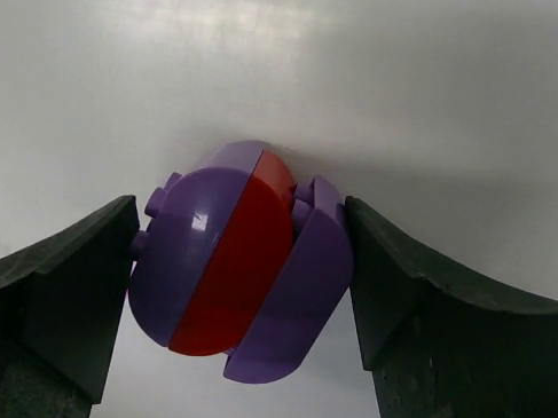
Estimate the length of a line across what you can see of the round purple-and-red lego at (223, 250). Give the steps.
Real span ≈ 6.2 cm
Edges: (146, 206), (332, 313)
Span in pixels = sqrt((332 - 146)^2 + (313 - 206)^2) = 215 px
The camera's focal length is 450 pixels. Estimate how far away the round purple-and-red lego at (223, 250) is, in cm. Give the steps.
Distance from the camera = focal length * real span / span in pixels = 450 * 6.2 / 215 = 13.0 cm
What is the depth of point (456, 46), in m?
0.139
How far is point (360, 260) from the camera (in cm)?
12.3
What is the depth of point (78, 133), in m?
0.171
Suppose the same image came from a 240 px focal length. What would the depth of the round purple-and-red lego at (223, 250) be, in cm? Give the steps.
Distance from the camera = focal length * real span / span in pixels = 240 * 6.2 / 215 = 6.9 cm
